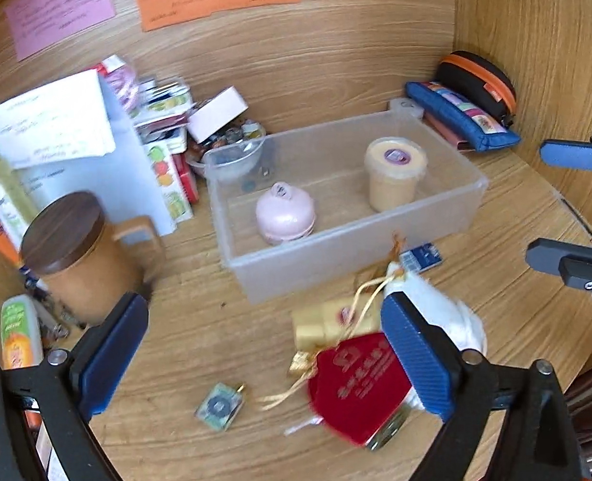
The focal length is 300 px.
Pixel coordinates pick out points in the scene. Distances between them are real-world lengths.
- What is the distance between pixel 97,45 and pixel 28,101, measured point to point?
- Roughly 163 millimeters.
- Checking: how far is pixel 96,315 from pixel 451,275?
- Roughly 335 millimeters.
- Given 60 millimeters, is pixel 28,101 nearer the camera than that?
- No.
- What's the z-distance of pixel 472,132 from the camera?
- Roughly 346 millimeters.
- What's the range from the camera to pixel 451,275?
- Roughly 266 millimeters.
- how far is it pixel 335,175 to pixel 472,132
- Roughly 216 millimeters.
- From this vantage point, how far off is pixel 97,45?
- Roughly 237 millimeters.
